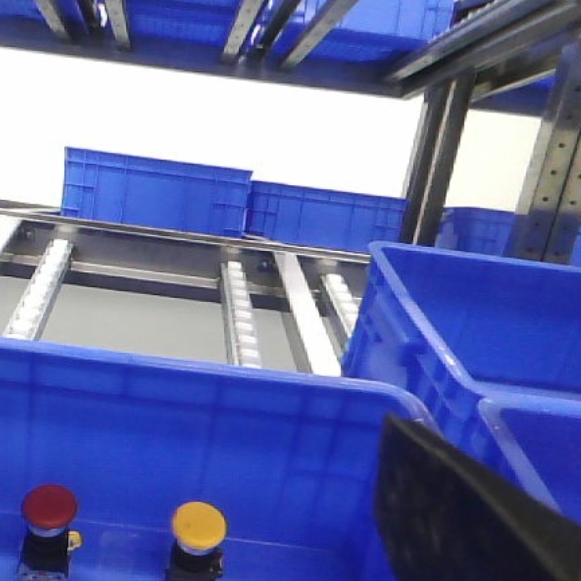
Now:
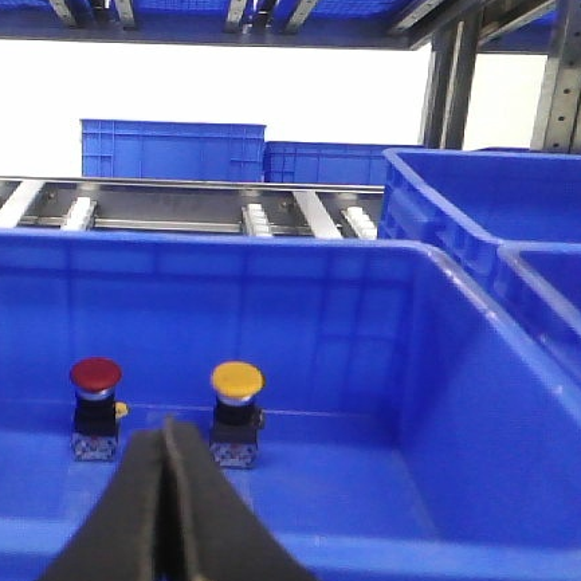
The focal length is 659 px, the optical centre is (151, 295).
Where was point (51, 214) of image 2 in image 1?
[27, 252]
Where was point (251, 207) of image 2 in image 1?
[230, 265]
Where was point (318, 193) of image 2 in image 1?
[299, 257]
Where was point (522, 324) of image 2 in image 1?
hidden
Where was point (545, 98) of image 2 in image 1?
[532, 176]
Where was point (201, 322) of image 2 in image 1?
[168, 447]
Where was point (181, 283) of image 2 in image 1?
[150, 407]
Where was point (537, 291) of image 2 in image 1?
[517, 472]
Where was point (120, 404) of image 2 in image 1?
[73, 534]
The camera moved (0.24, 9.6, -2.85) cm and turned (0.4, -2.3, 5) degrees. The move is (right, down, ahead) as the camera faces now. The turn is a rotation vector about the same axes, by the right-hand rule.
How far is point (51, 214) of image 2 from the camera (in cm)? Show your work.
Match in image 1: (27, 252)
Lens distortion: small
Without the rotation = (27, 252) rotated by (-0.4, 2.3, -5) degrees = (51, 267)
Disparity in y = 267 - 214 = 53 px
Pixels from centre = 267 - 295 = -28 px
Depth = (focal length * move down - pixels from centre * move ahead) / disparity = (659 * 9.6 - (-28) * (-2.85)) / 53 = (6326.4 - 79.8) / 53 = 6246.6 / 53 = 117.9 cm
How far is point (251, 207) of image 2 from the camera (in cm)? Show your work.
Match in image 1: (230, 265)
Lens distortion: small
Without the rotation = (230, 265) rotated by (-0.4, 2.3, -5) degrees = (254, 261)
Disparity in y = 261 - 207 = 54 px
Pixels from centre = 261 - 295 = -34 px
Depth = (focal length * move down - pixels from centre * move ahead) / disparity = (659 * 9.6 - (-34) * (-2.85)) / 54 = (6326.4 - 96.9) / 54 = 6229.5 / 54 = 115.4 cm
